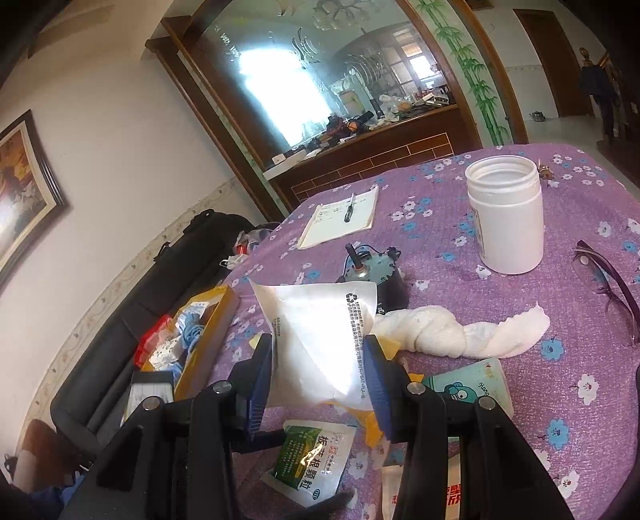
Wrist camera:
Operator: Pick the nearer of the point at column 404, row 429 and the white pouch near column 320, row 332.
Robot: the point at column 404, row 429
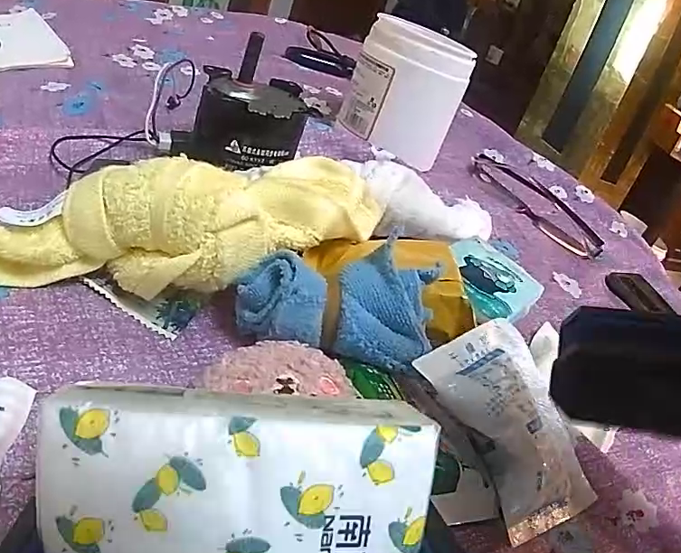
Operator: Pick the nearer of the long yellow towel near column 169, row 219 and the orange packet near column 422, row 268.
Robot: the long yellow towel
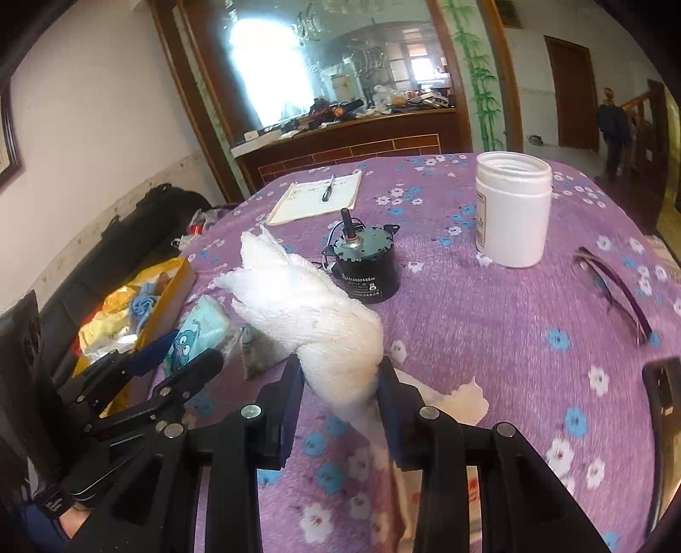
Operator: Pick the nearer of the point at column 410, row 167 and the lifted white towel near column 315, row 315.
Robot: the lifted white towel near column 315, row 315
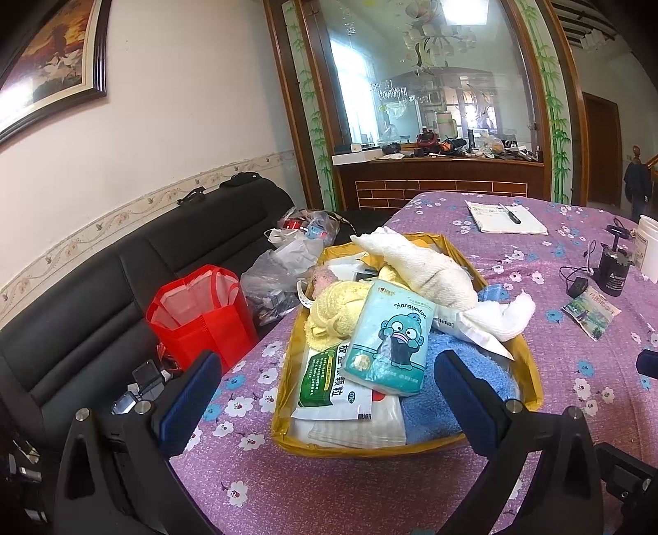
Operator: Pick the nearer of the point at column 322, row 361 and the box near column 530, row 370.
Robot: the box near column 530, row 370
